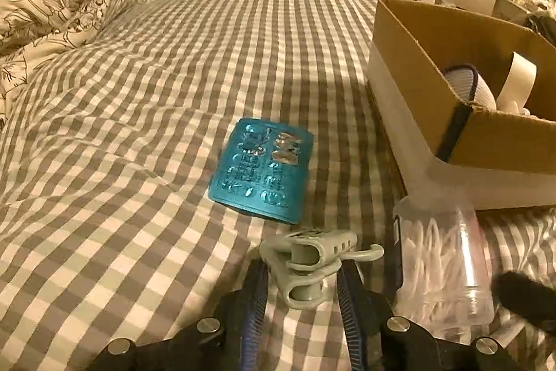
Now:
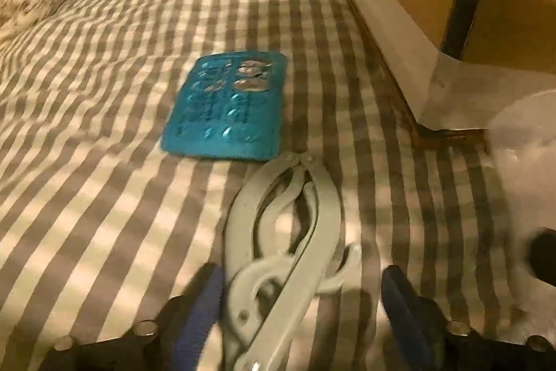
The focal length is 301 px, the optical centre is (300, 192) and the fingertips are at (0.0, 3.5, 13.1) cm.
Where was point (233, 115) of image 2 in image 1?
[269, 181]
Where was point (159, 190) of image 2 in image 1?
[216, 230]
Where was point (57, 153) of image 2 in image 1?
[125, 182]
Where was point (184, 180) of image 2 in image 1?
[231, 226]
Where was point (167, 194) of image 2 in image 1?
[222, 234]
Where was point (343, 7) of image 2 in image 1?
[362, 94]
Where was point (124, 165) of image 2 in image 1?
[184, 204]
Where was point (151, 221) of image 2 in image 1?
[211, 251]
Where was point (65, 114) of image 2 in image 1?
[121, 145]
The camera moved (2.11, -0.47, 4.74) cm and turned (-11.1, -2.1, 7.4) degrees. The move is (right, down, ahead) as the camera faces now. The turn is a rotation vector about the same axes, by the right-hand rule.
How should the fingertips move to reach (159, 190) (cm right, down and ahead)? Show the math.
In image 1: (216, 230)
Lens distortion: too large to triangulate
Estimated depth: about 12.4 cm
Right of the camera: about -6.3 cm
Down from the camera: about -0.1 cm
From the fingertips = (right, down, depth) - fingertips = (-6.3, -0.1, 12.4) - (0.0, 3.5, 13.1) = (-6.3, -3.6, -0.7) cm
Would the fingertips close on that exact spot? no
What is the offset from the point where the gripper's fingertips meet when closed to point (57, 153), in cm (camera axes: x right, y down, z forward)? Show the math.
In image 1: (125, 182)
Lens distortion: too large to triangulate
Estimated depth: about 11.3 cm
Right of the camera: about -12.2 cm
Down from the camera: about -2.0 cm
From the fingertips = (right, down, depth) - fingertips = (-12.2, -2.0, 11.3) - (0.0, 3.5, 13.1) = (-12.2, -5.5, -1.8) cm
Would the fingertips close on that exact spot? no
